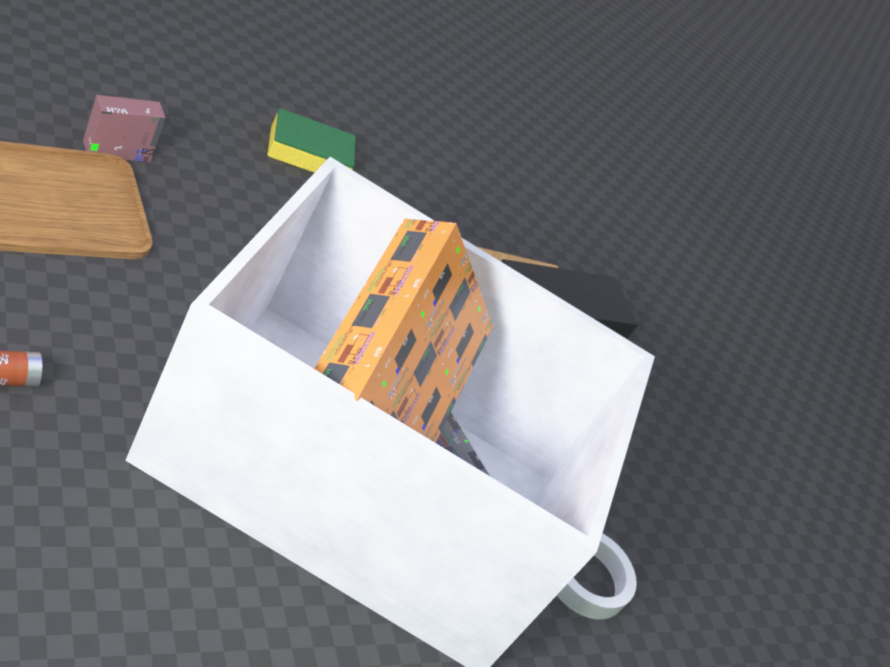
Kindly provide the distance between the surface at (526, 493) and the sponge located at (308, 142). 56.7 cm
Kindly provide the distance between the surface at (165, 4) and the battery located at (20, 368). 78.7 cm
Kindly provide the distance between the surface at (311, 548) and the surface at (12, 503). 27.0 cm
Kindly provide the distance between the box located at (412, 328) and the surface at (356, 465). 13.3 cm
